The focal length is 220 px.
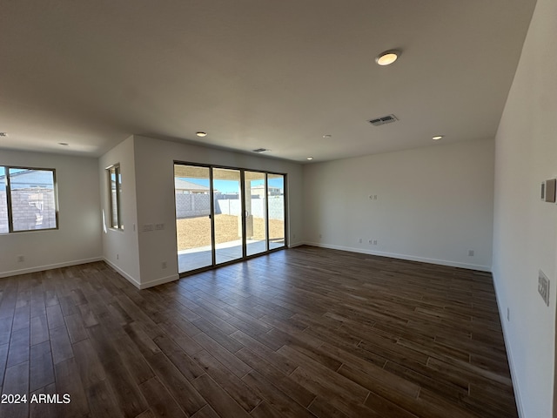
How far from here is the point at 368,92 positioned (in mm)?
2365

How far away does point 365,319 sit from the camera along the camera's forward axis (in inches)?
108

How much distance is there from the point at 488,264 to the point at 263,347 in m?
4.75

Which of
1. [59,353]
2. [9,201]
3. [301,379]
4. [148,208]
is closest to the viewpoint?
[301,379]

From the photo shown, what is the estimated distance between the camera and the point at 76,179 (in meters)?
5.36

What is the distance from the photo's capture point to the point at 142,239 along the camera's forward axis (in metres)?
3.83

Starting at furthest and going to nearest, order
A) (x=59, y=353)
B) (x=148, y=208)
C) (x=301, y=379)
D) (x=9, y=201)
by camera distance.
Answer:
(x=9, y=201) → (x=148, y=208) → (x=59, y=353) → (x=301, y=379)

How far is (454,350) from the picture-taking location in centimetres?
214

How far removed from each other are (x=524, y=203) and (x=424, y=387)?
159 cm

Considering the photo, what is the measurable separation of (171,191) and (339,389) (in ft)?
13.0

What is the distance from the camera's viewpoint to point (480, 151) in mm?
4316

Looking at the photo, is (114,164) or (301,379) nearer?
(301,379)

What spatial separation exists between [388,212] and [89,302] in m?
6.13

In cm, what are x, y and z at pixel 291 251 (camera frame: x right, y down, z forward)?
(39, 123, 646)

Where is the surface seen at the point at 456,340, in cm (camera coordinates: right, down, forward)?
(182, 135, 228)

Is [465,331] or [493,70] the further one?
[465,331]

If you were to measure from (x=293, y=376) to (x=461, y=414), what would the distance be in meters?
1.17

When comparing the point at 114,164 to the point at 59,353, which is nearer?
the point at 59,353

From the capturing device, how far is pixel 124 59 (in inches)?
68.7

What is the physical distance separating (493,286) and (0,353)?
6.43m

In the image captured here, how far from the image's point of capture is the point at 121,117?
295cm

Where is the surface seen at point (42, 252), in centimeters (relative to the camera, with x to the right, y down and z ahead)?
(-529, 98, 497)

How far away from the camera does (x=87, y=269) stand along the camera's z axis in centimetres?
502
